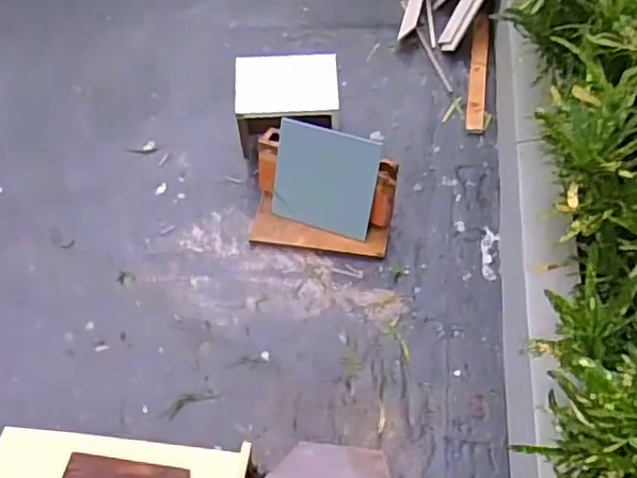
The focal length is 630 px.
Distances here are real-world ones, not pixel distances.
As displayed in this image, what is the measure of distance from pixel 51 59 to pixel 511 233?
1818 mm

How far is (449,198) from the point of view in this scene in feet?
6.260

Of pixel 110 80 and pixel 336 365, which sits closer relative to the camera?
pixel 336 365

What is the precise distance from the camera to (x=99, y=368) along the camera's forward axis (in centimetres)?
159.5

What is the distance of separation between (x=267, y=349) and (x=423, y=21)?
1415mm

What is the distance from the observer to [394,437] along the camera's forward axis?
1479mm

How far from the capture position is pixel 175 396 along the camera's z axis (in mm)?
1575

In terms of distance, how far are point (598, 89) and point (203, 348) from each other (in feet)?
3.630

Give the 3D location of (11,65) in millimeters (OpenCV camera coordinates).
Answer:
(-1186, -669, 2429)

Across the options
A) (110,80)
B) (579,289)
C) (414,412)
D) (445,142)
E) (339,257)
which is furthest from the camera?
(110,80)

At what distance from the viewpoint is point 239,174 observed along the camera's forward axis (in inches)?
77.16

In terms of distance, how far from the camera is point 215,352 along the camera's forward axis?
5.377ft

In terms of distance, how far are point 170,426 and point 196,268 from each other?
0.439 m

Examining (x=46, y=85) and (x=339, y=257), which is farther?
(x=46, y=85)

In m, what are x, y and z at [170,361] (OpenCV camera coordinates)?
(-0.381, 0.314, 1.617)

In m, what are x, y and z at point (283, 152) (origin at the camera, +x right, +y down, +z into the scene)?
(-0.098, -0.241, 1.747)

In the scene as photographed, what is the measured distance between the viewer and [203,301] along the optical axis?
1704 millimetres

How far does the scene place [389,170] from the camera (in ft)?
5.649

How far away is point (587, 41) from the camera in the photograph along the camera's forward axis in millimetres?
1383

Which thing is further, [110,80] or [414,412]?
[110,80]

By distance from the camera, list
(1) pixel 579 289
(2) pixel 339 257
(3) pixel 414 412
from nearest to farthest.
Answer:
(1) pixel 579 289, (3) pixel 414 412, (2) pixel 339 257

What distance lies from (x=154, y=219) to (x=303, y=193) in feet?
1.498

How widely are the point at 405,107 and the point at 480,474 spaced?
1.212m
